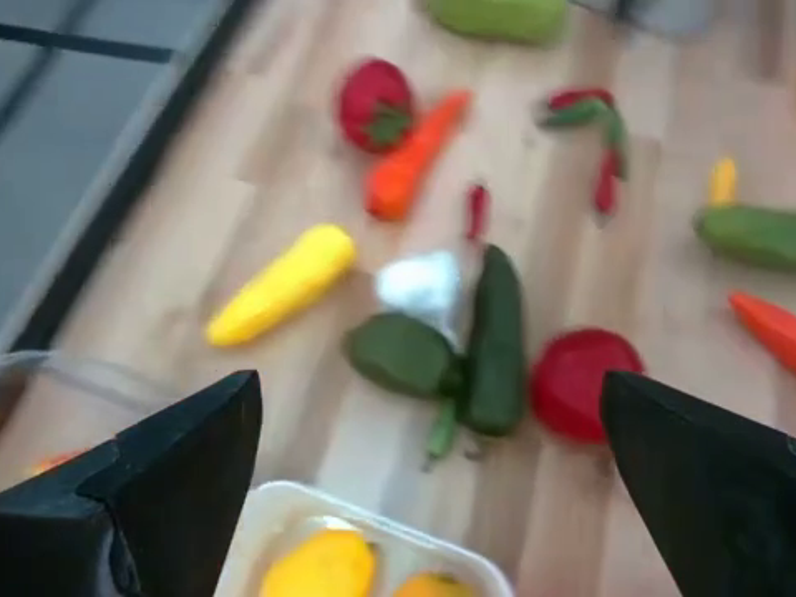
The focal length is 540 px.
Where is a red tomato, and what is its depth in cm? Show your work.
Pixel: (592, 350)
Edges: (555, 432), (607, 332)
Size in the image = sqrt((607 - 555)^2 + (432 - 332)^2) = 113 px
True size: about 6.5 cm
Distance from the camera = focal length * true size / size in the image = 540 * 6.5 / 113 = 31.1 cm
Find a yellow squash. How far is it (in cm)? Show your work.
Pixel: (297, 279)
Edges: (220, 346), (346, 234)
Size in the image = sqrt((346 - 220)^2 + (346 - 234)^2) = 169 px
True size: about 11.6 cm
Distance from the camera = focal length * true size / size in the image = 540 * 11.6 / 169 = 37.1 cm
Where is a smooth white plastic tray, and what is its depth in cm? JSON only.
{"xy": [289, 511], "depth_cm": 29.2}
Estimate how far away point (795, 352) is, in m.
0.331
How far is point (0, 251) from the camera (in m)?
1.476
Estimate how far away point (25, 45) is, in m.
1.837
